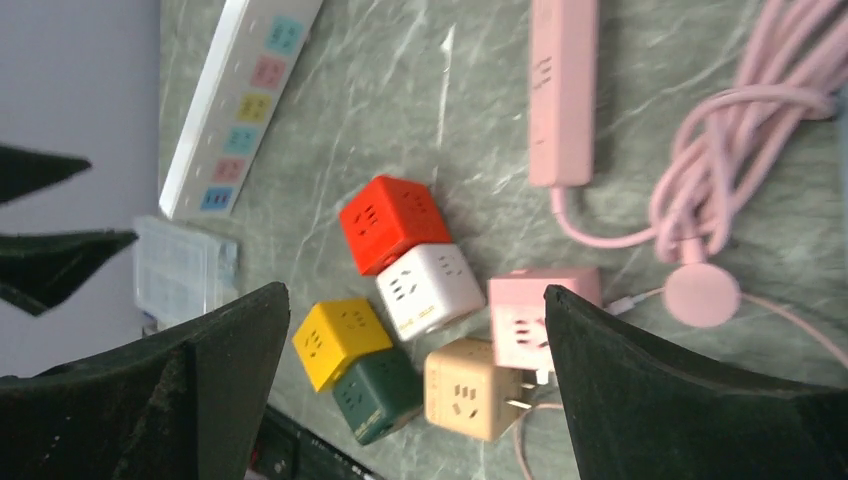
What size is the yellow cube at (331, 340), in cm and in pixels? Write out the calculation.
Actual span ≈ 7.8 cm
Endpoints: (300, 359), (375, 315)
Apparent span = √((375 − 300)² + (359 − 315)²) = 87 px
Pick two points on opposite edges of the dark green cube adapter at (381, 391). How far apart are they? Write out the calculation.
Actual span ≈ 7.2 cm
Endpoints: (343, 412), (417, 373)
Apparent span = √((417 − 343)² + (412 − 373)²) = 84 px
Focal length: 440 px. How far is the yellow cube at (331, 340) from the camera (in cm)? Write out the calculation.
Distance from the camera = focal length × actual span ÷ apparent span = 440 × 7.8 ÷ 87 = 39.4 cm
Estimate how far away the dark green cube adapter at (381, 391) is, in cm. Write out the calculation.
Distance from the camera = focal length × actual span ÷ apparent span = 440 × 7.2 ÷ 84 = 37.7 cm
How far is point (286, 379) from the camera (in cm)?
51.5
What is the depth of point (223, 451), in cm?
10.2
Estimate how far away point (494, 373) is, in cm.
29.9
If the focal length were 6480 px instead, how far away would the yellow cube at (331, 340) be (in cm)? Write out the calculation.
Distance from the camera = focal length × actual span ÷ apparent span = 6480 × 7.8 ÷ 87 = 581.0 cm
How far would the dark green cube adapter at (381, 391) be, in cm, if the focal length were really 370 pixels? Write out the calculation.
Distance from the camera = focal length × actual span ÷ apparent span = 370 × 7.2 ÷ 84 = 31.7 cm
